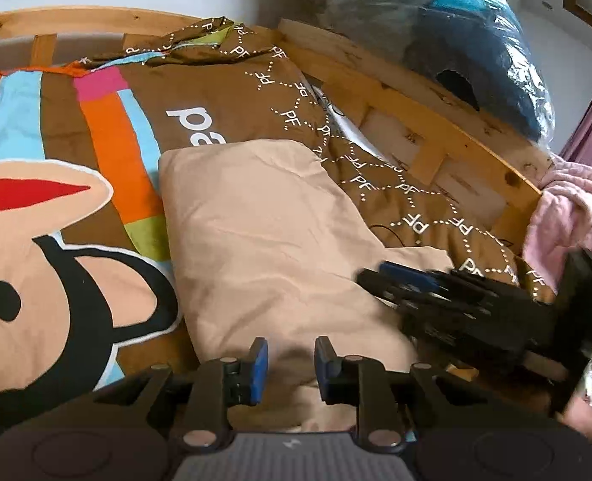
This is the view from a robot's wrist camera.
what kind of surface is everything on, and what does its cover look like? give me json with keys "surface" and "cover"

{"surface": "bed with a wooden frame", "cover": "brown with a big cartoon face, colorful stripes and white lettering"}

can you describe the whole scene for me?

a piece of plain beige fabric, probably a garment, is lying on a bed with a brown cartoon-print cover and a wooden frame. black gripper jaws stick up from the bottom edge, and another dark gripper reaches in from the right and seems to be at the fabric. there's also some shiny plastic wrapping at the top right and a pink fuzzy cloth hanging at the right edge.

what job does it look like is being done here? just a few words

handling or folding a beige garment

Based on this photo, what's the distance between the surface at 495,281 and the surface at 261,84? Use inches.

18.6 in.

